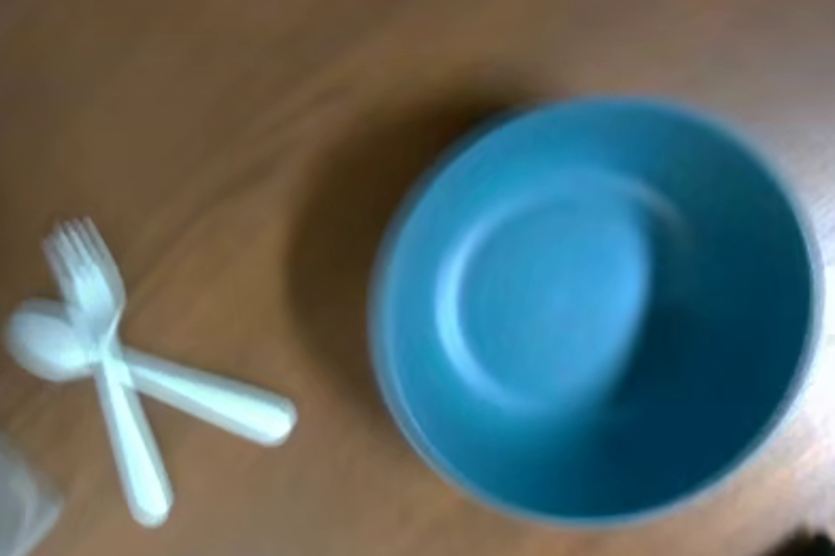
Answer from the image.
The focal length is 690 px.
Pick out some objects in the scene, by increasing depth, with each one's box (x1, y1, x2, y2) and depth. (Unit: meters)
1. blue bowl: [371, 98, 820, 526], 0.329 m
2. white plastic fork: [45, 219, 173, 526], 0.352 m
3. white plastic spoon: [6, 300, 296, 445], 0.361 m

